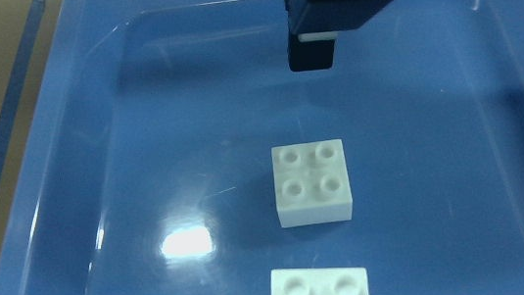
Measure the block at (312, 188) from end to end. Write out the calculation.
True size ≈ 3.5 cm
Opposite edges: (307, 143), (316, 222)
Size in the image = √((316 - 307)² + (222 - 143)²) = 80 px
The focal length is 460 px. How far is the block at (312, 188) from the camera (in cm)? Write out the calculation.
Depth = focal length · true size / size in the image = 460 · 3.5 / 80 = 20.1 cm
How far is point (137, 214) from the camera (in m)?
0.218
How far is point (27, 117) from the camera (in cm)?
25.7
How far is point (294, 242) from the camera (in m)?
0.204
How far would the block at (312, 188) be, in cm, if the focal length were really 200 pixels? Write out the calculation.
Depth = focal length · true size / size in the image = 200 · 3.5 / 80 = 8.8 cm
